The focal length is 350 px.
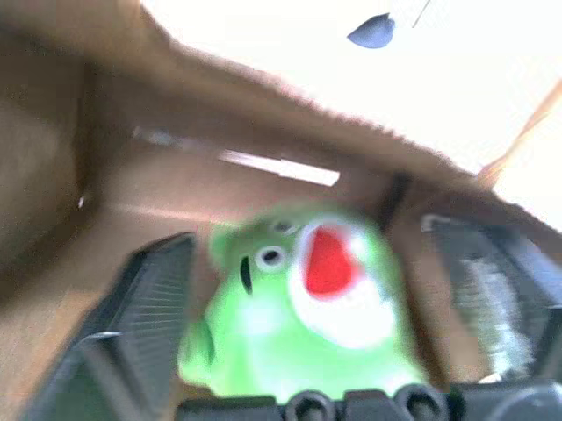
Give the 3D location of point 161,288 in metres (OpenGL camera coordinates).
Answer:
(-0.027, -0.018, -0.081)

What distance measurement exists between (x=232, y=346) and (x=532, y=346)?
10.1 cm

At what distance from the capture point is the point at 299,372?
131 millimetres

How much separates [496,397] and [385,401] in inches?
0.70

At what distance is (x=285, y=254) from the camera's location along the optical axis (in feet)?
0.521

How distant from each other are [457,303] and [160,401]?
0.255 feet

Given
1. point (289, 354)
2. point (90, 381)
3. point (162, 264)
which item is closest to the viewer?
point (90, 381)

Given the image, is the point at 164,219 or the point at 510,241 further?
the point at 164,219

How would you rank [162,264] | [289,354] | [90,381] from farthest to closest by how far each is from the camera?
[289,354]
[162,264]
[90,381]

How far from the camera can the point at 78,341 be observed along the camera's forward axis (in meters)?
0.062

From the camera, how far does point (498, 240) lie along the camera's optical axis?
78 millimetres

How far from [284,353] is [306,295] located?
2.6 centimetres

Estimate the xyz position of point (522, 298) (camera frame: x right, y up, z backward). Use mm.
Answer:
(48, -17, -68)

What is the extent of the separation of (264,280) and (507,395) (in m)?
0.104

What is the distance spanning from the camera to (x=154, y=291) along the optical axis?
0.254 feet

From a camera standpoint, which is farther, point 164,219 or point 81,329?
point 164,219

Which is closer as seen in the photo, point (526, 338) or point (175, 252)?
point (526, 338)

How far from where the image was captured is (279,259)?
6.20 inches

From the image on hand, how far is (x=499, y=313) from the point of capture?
0.074m

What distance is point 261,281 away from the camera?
0.150 metres

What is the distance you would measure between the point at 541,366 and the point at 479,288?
19 millimetres

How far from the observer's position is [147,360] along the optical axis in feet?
0.235

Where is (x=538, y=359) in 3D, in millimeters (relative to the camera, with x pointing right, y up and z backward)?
(50, -28, -65)
